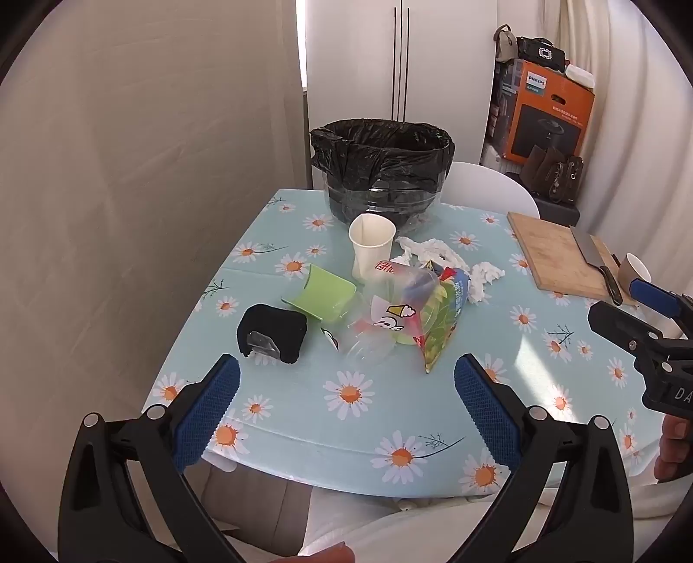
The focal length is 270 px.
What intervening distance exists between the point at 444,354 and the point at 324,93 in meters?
1.416

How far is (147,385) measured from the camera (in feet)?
1.552

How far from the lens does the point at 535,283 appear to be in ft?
1.364

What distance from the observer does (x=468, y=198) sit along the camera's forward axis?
0.650 meters

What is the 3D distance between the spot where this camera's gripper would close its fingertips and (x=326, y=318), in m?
0.213

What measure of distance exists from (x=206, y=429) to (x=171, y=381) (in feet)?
1.005

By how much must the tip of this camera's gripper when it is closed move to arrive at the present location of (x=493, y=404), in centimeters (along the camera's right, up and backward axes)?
(5.0, -0.7, 5.7)

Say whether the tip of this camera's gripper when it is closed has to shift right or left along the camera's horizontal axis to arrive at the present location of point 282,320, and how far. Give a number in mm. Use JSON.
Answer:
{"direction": "left", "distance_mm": 77}

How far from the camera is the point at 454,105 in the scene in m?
1.093

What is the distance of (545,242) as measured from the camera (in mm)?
480

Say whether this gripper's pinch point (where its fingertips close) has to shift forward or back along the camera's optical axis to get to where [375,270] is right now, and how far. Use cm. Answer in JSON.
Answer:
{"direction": "forward", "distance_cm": 17.6}

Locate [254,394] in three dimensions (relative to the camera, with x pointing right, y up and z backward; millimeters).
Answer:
(-113, -139, -295)

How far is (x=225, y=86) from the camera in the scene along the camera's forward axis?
0.578 metres

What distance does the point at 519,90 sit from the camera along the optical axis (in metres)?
0.742

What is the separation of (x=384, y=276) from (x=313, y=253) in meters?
0.205

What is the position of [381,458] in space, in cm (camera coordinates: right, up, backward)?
(3.9, -19.2, -24.1)

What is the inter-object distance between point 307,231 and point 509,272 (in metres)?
0.402

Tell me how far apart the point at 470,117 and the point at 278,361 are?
147.1 centimetres

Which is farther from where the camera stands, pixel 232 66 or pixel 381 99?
pixel 381 99

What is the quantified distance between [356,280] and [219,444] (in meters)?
0.312

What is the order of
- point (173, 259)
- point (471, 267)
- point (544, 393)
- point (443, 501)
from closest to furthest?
point (443, 501), point (544, 393), point (471, 267), point (173, 259)

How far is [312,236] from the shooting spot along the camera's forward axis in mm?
508

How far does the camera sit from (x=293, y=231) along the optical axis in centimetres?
52.4

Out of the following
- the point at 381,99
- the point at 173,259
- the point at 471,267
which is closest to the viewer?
the point at 471,267

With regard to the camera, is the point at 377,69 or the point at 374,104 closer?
the point at 377,69

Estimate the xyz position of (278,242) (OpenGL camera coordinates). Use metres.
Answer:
(-0.129, 0.074, -0.497)

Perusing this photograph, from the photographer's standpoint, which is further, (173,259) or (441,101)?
(441,101)
